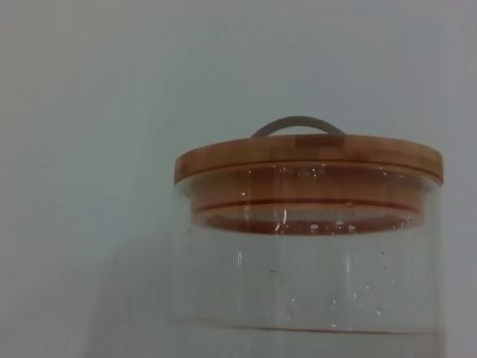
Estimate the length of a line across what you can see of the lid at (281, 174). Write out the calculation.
True span ≈ 13.5 cm
Opposite edges: (175, 172), (442, 179)
Apparent span = √((442 − 175)² + (179 − 172)²) = 267 px
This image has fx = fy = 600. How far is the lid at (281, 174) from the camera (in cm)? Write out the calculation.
Depth = focal length × true span ÷ apparent span = 600 × 13.5 ÷ 267 = 30.3 cm
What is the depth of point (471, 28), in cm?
50.5
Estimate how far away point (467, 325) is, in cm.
48.2
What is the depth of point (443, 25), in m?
0.501
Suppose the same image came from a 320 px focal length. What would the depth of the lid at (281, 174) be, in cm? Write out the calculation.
Depth = focal length × true span ÷ apparent span = 320 × 13.5 ÷ 267 = 16.2 cm
